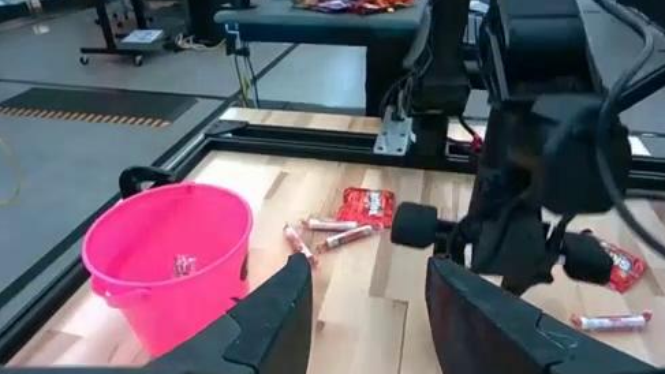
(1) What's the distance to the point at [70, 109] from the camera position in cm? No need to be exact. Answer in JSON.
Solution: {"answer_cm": 317}
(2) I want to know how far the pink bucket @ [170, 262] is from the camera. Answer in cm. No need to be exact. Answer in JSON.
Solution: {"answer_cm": 47}
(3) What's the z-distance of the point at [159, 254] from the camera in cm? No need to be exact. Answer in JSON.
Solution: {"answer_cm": 46}
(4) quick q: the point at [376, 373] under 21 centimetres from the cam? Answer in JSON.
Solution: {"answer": false}
